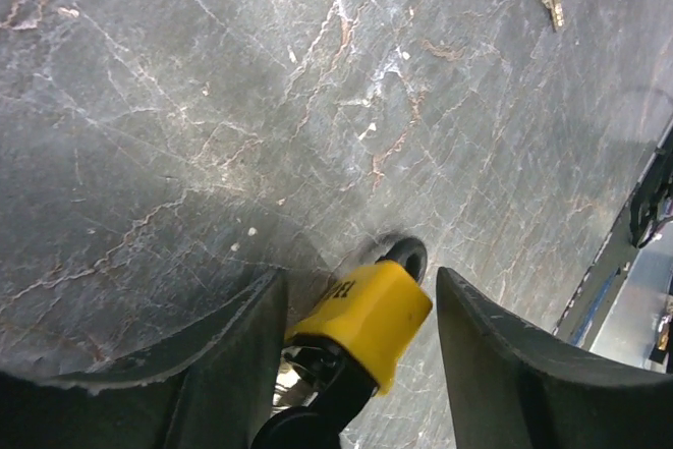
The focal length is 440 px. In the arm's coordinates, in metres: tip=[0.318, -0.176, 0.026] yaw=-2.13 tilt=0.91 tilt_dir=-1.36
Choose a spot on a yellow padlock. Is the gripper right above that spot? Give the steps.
Yellow padlock: pixel (374, 312)
Spot straight below the gripper: (358, 276)
Error right in the image ≈ -0.008 m, ignoring height (the point only appears right of the landing spot because of the viewpoint)
Error up in the image ≈ -0.004 m
Image right, in the arm's axes = (cos(yaw), sin(yaw)) = (cos(-2.13), sin(-2.13)) = (-0.531, -0.848)
Image up, in the arm's axes = (-sin(yaw), cos(yaw)) = (0.848, -0.531)
Move = error right * image right + error up * image up = -0.008 * (-0.531, -0.848) + (-0.004) * (0.848, -0.531) = (0.001, 0.009) m
Goal = tip + move = (0.318, -0.176) + (0.001, 0.009) = (0.319, -0.167) m
Distance to move = sqrt(0.001^2 + 0.009^2) = 0.009 m
Lined up (within 0.02 m)? 0.009 < 0.02, so yes
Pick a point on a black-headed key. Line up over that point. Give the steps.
Black-headed key: pixel (307, 434)
Spot straight below the gripper: (358, 276)
Error right in the image ≈ -0.040 m
Error up in the image ≈ -0.024 m
Image right, in the arm's axes = (cos(yaw), sin(yaw)) = (cos(-2.13), sin(-2.13)) = (-0.531, -0.848)
Image up, in the arm's axes = (-sin(yaw), cos(yaw)) = (0.848, -0.531)
Move = error right * image right + error up * image up = -0.040 * (-0.531, -0.848) + (-0.024) * (0.848, -0.531) = (0.001, 0.047) m
Goal = tip + move = (0.318, -0.176) + (0.001, 0.047) = (0.319, -0.129) m
Distance to move = sqrt(0.001^2 + 0.047^2) = 0.047 m
Lined up to begin with (within 0.02 m)? 0.047 >= 0.02, so no
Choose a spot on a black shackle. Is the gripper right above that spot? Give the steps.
Black shackle: pixel (407, 253)
Spot straight below the gripper: (358, 276)
Error right in the image ≈ 0.039 m
Error up in the image ≈ -0.006 m, ignoring height (the point only appears above the landing spot because of the viewpoint)
Image right, in the arm's axes = (cos(yaw), sin(yaw)) = (cos(-2.13), sin(-2.13)) = (-0.531, -0.848)
Image up, in the arm's axes = (-sin(yaw), cos(yaw)) = (0.848, -0.531)
Move = error right * image right + error up * image up = 0.039 * (-0.531, -0.848) + (-0.006) * (0.848, -0.531) = (-0.026, -0.030) m
Goal = tip + move = (0.318, -0.176) + (-0.026, -0.030) = (0.292, -0.206) m
Distance to move = sqrt((-0.026)^2 + (-0.030)^2) = 0.040 m
Lined up (within 0.02 m)? 0.040 >= 0.02, so no
